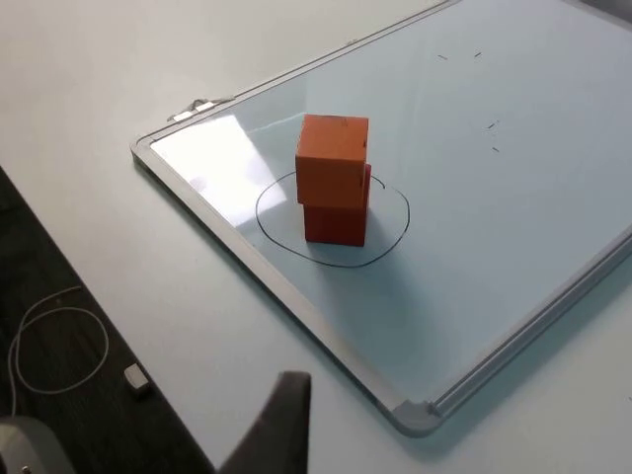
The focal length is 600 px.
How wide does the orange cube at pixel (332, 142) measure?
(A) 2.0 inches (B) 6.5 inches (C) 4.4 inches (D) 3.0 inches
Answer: (A) 2.0 inches
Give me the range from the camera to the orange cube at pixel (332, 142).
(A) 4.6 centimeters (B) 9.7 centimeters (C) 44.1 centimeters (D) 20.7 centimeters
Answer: (C) 44.1 centimeters
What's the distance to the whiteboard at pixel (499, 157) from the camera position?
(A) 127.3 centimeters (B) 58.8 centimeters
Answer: (B) 58.8 centimeters
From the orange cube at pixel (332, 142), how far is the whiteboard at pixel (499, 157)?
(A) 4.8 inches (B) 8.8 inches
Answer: (B) 8.8 inches
